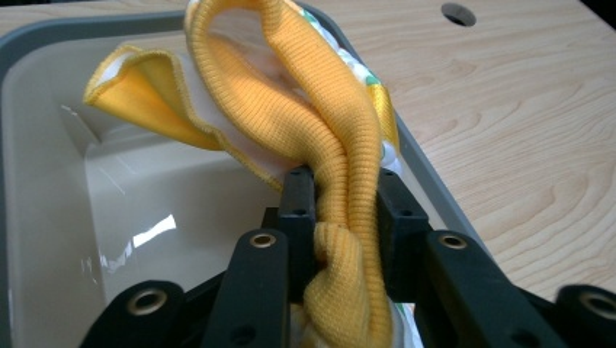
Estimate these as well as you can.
What's nearer the camera in this picture, the spot at pixel (83, 148) or the grey bin near (44, 44)? Reply in plain English.
The grey bin near (44, 44).
The spot at pixel (584, 144) farther than the spot at pixel (102, 173) by (centimeters)? Reply in plain English.
Roughly 11.3 cm farther from the camera.
how much farther is the spot at pixel (539, 83) compared to the spot at pixel (438, 145)
Answer in centimeters. Reply in plain English.
Approximately 7.7 cm.
